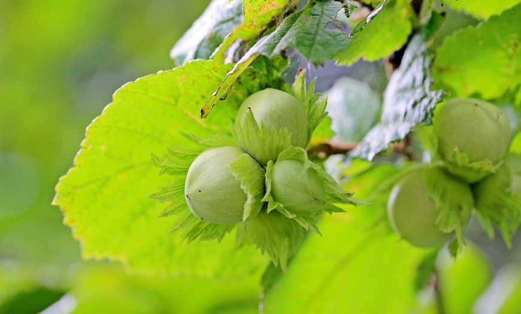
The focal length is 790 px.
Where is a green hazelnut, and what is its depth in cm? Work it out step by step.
Pixel: (472, 130)
Edges: (433, 119), (509, 141)
Size in pixels = sqrt((509 - 433)^2 + (141 - 119)^2) = 79 px
Real size: about 1.8 cm
Depth = focal length * real size / size in pixels = 790 * 1.8 / 79 = 18.0 cm
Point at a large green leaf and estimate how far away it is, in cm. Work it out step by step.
Pixel: (135, 175)
Edges: (133, 268), (163, 72)
Size in pixels = sqrt((163 - 133)^2 + (268 - 72)^2) = 198 px
Real size: about 4.7 cm
Depth = focal length * real size / size in pixels = 790 * 4.7 / 198 = 18.8 cm
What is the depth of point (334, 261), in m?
0.231
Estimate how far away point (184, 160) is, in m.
0.166
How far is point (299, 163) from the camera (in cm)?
15.8
